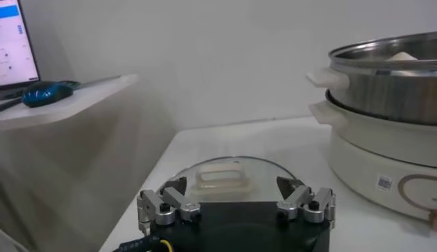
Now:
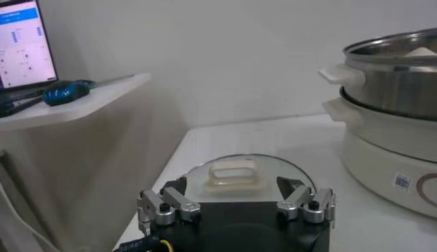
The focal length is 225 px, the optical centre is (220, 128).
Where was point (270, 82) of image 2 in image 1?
[259, 84]
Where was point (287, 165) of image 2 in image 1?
[274, 167]
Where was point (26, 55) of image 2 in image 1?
[6, 54]
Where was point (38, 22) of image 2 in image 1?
[19, 20]
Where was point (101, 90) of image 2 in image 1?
[85, 91]
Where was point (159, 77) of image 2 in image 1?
[147, 79]
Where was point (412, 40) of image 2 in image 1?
[393, 45]
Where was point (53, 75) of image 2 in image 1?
[35, 75]
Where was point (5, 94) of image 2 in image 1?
out of view
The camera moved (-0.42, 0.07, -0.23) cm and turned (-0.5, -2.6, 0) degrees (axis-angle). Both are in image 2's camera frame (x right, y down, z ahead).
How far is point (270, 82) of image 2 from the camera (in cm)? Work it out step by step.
Match in image 1: (259, 84)
Lens distortion: small
Without the rotation = (259, 84) rotated by (0.5, 2.6, 0) degrees = (270, 82)
Disparity in x = 270 - 270 = 0 px, too small to triangulate
Estimated depth ≈ 67.6 cm
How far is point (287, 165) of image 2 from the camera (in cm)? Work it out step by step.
Match in image 1: (274, 167)
Lens distortion: small
Without the rotation = (274, 167) rotated by (0.5, 2.6, 0) degrees = (285, 165)
Disparity in x = 285 - 287 = -2 px, too small to triangulate
Estimated depth ≈ 46.7 cm
